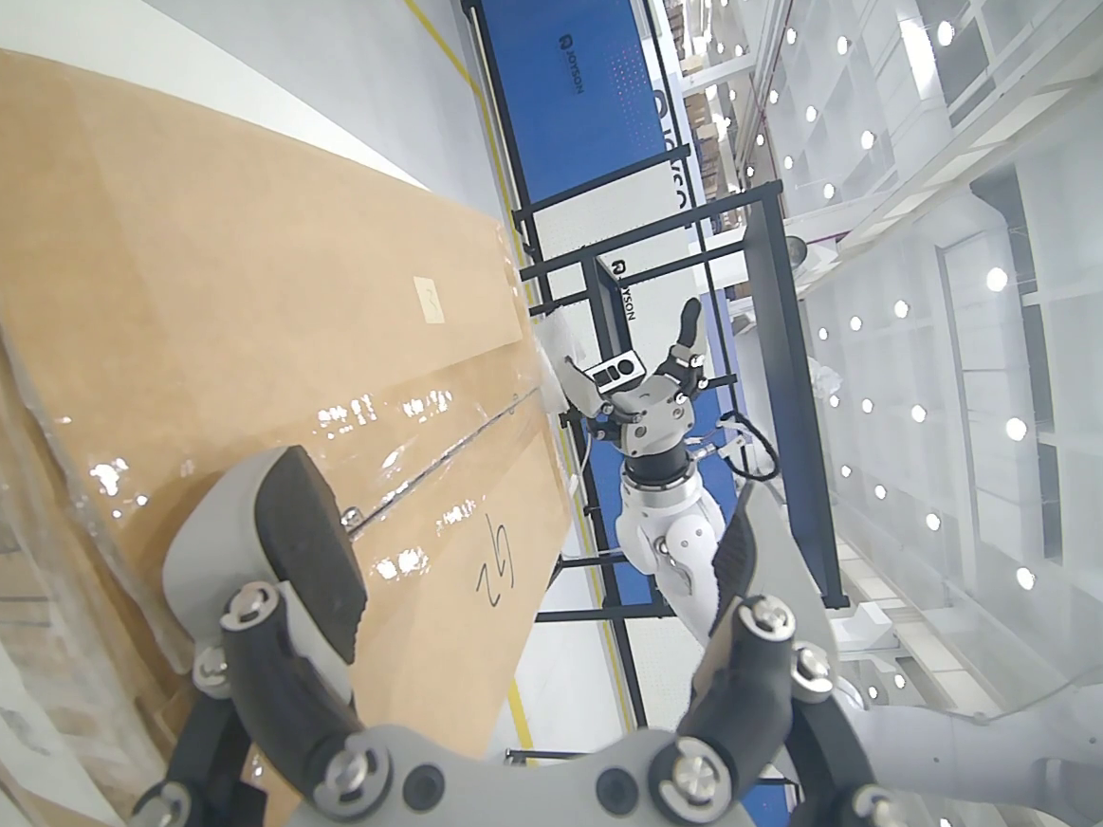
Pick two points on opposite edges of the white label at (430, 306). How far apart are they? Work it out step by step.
True size ≈ 2.5 cm
Endpoints: (423, 278), (435, 323)
Apparent size = sqrt((435 - 423)^2 + (323 - 278)^2) = 47 px
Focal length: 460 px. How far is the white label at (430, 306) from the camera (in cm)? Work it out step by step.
Depth = focal length * true size / apparent size = 460 * 2.5 / 47 = 24.5 cm
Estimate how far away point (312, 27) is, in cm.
138.6
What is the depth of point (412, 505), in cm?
20.3
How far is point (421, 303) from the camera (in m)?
0.241
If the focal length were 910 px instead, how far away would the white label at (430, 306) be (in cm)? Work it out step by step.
Depth = focal length * true size / apparent size = 910 * 2.5 / 47 = 48.4 cm
